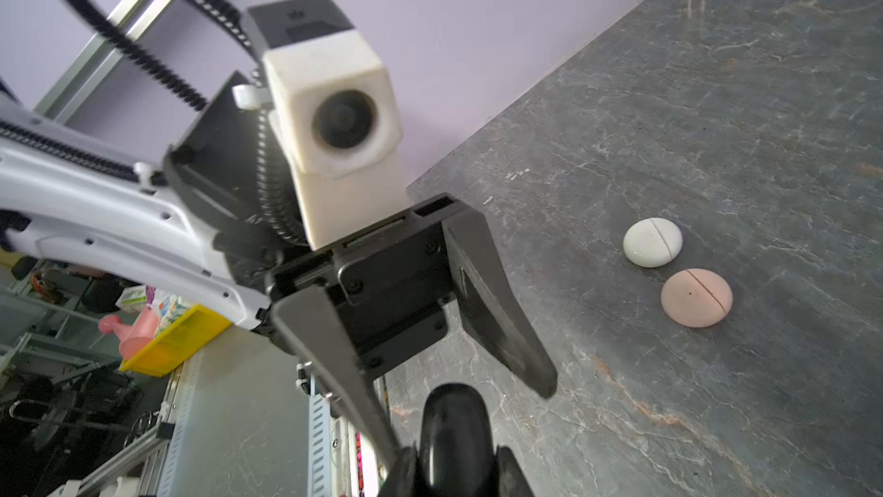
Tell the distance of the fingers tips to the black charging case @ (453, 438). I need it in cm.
1.7 cm
